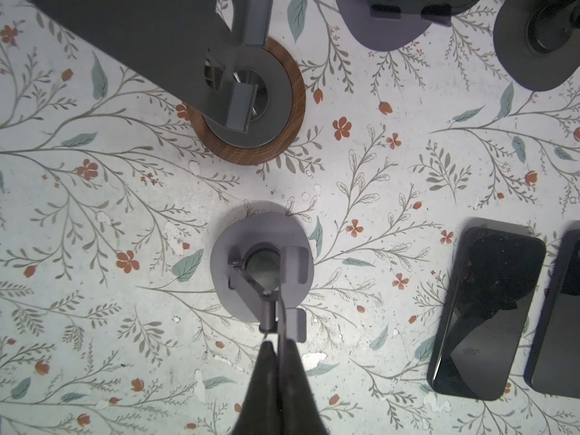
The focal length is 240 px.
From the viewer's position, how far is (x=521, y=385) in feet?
0.807

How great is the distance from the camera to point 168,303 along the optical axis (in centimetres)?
20.6

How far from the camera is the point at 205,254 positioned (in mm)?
204

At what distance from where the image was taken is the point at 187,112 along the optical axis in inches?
7.34

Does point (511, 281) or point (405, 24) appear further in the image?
point (511, 281)

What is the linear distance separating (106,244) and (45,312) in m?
0.077

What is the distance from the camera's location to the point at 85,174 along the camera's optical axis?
0.189m

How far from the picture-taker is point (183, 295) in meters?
0.207

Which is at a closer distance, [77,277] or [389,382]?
[77,277]

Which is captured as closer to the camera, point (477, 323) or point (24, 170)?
point (24, 170)

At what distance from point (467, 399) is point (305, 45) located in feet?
1.100

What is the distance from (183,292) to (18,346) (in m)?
0.148

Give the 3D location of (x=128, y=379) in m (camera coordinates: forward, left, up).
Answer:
(0.210, 0.143, -0.134)

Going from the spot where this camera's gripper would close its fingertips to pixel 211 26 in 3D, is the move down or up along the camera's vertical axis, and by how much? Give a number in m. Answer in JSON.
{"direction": "up", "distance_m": 0.133}

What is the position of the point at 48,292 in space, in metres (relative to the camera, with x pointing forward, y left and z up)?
(0.196, 0.204, -0.059)

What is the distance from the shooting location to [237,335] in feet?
0.704

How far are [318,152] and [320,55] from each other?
71mm

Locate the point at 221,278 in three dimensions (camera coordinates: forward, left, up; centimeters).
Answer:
(19.8, 5.7, -4.7)

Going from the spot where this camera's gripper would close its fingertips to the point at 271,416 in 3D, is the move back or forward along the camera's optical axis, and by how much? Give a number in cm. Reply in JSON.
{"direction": "back", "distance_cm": 3.5}

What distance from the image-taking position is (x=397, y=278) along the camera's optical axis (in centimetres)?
22.2

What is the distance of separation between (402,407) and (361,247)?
152mm

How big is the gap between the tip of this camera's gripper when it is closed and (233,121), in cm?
11.2

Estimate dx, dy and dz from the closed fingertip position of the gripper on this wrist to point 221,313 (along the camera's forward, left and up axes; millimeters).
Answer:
(117, 56, -29)

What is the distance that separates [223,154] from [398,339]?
0.218 metres

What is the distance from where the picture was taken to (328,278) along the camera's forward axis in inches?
8.50
